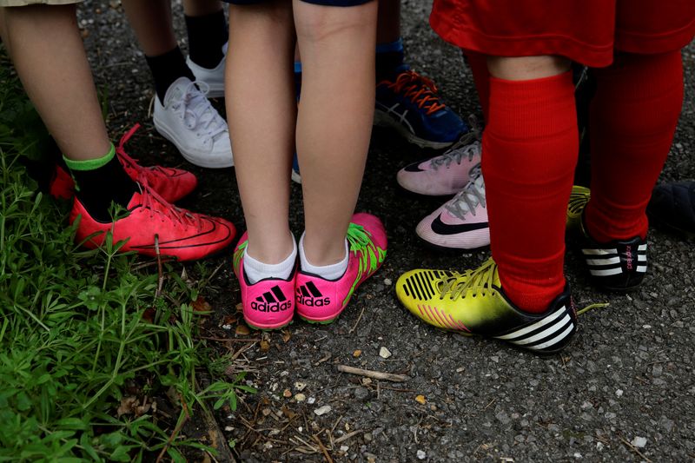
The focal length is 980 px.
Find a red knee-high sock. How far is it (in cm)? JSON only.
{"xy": [529, 183], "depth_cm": 111.8}
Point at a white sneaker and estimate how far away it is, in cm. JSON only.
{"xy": [194, 125], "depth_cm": 162.3}
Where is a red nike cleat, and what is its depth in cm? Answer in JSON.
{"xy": [155, 228], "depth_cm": 140.3}
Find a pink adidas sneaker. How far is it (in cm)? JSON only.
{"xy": [358, 271], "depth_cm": 136.9}
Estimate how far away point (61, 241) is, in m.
1.32
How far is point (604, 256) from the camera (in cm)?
135.5
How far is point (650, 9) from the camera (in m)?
1.10
